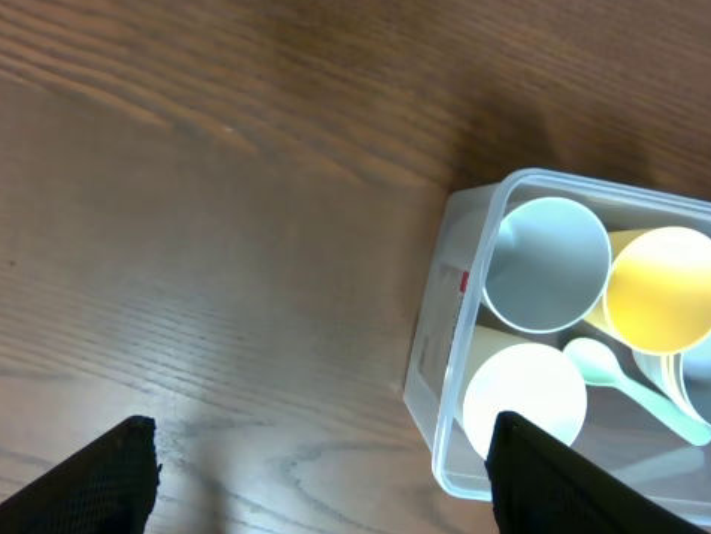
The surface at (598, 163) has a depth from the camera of 0.376 metres.
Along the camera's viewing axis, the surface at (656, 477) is 0.417 metres out.
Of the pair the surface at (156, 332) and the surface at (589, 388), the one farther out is the surface at (589, 388).
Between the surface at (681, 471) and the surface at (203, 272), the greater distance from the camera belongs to the surface at (681, 471).
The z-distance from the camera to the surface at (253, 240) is 0.330 metres.
